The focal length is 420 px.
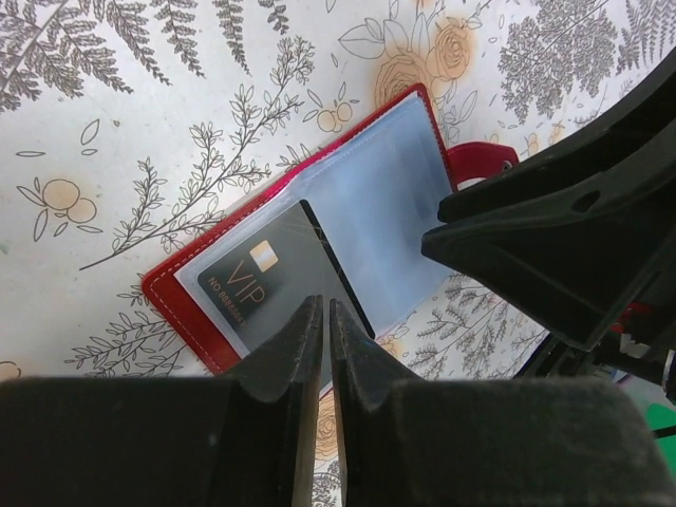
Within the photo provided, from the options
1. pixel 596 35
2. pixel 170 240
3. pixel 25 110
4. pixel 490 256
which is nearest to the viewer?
pixel 25 110

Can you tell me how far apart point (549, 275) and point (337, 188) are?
0.092 metres

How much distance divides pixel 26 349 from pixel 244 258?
7.7cm

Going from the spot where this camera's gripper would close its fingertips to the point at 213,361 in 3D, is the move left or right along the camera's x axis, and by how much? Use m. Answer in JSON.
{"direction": "left", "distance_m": 0.046}

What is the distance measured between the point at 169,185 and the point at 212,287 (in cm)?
4.1

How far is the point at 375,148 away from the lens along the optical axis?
0.187 meters

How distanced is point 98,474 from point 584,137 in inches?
7.24

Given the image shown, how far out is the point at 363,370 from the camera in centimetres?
8.3

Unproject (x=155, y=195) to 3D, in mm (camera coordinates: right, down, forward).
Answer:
(-62, -22, 147)

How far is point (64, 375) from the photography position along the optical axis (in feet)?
0.465

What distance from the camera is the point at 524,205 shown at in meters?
0.155

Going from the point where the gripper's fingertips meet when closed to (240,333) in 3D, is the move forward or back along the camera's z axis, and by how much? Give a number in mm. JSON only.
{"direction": "forward", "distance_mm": 19}

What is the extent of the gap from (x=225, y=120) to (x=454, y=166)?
0.415 feet

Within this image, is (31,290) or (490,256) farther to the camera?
(490,256)

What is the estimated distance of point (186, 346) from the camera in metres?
0.165

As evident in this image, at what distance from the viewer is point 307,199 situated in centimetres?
17.2

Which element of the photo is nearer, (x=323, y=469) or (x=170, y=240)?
(x=170, y=240)

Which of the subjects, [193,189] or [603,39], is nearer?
[193,189]

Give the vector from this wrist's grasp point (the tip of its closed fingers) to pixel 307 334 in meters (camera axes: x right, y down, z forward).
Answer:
(-0.004, 0.002, -0.041)

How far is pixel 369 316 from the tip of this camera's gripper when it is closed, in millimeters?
60

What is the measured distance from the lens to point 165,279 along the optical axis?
152 mm

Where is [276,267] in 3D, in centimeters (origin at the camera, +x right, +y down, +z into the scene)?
(-2.2, 0.4, 16.9)

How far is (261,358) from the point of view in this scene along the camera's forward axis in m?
0.089

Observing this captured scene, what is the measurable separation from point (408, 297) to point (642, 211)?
0.376 feet

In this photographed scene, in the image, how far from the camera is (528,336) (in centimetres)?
32.4

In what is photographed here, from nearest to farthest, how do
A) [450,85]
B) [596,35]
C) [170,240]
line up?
[170,240] < [450,85] < [596,35]

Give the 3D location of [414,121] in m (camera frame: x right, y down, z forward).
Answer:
(0.040, -0.064, 0.196)
